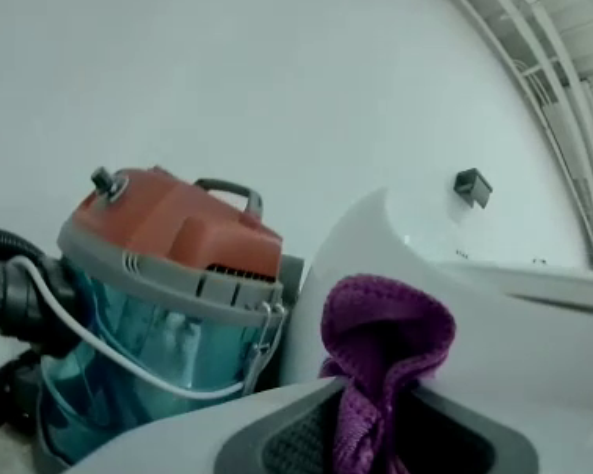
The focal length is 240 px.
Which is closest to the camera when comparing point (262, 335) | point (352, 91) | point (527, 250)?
point (262, 335)

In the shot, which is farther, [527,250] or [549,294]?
[527,250]

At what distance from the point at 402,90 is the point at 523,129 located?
1326 mm

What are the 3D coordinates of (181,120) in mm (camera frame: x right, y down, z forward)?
(-318, -308, 620)

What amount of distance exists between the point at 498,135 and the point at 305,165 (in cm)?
130.0

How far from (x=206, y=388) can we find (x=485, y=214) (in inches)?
52.60

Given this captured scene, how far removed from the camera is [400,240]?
24.5 cm

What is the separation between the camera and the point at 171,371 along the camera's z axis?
8.04 inches

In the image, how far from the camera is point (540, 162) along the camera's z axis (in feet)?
4.219

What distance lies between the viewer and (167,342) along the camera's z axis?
20.3cm

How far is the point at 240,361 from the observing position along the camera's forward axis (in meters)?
0.259

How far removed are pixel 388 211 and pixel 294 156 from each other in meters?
0.463

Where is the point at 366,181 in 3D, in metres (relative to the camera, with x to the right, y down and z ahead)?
(0.228, -0.194, 0.776)

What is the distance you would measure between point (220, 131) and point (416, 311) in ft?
2.321

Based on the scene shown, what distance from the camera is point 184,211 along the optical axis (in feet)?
0.811

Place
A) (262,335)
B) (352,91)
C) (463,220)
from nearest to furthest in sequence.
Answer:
1. (262,335)
2. (352,91)
3. (463,220)

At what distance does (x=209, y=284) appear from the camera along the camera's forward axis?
0.233 m

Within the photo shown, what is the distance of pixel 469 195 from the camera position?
2.749 feet

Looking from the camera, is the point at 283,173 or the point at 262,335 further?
the point at 283,173

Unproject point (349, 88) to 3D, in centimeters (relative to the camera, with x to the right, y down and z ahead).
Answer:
(15.8, -53.6, 77.8)

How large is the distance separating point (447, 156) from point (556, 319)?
105.8 centimetres

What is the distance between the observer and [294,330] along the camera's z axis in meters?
0.366

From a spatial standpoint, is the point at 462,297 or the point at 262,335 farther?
the point at 262,335
